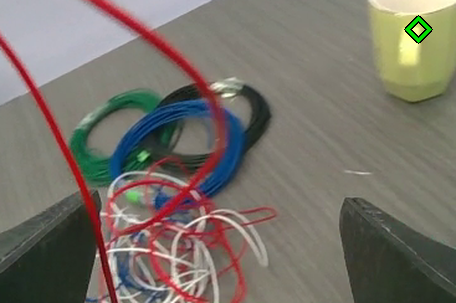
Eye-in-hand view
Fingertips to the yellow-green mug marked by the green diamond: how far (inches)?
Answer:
My estimate: 13.3 in.
